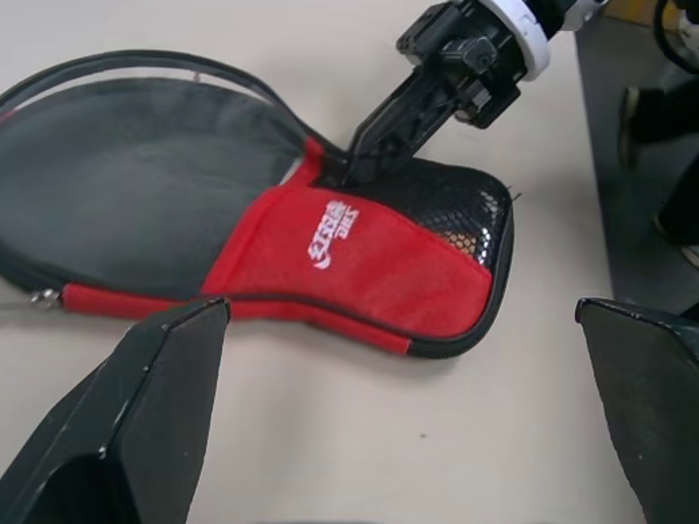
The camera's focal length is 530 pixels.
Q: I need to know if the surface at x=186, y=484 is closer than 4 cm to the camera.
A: no
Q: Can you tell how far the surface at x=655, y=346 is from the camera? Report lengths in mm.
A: 77 mm
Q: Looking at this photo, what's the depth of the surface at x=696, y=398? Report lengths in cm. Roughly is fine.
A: 7 cm
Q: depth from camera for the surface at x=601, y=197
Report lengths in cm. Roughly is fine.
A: 35 cm
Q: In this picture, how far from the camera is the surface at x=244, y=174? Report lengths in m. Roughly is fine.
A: 0.27 m
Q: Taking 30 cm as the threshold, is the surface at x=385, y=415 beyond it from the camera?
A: no
